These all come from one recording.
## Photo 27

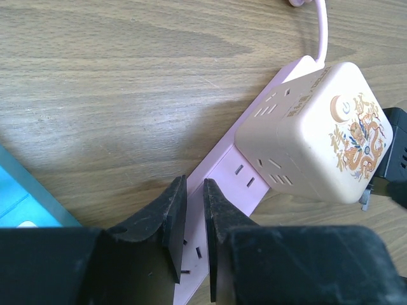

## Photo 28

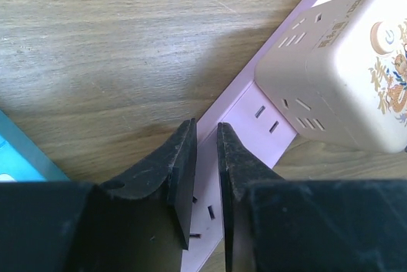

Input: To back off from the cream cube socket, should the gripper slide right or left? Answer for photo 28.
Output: left
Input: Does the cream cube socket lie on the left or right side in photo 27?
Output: right
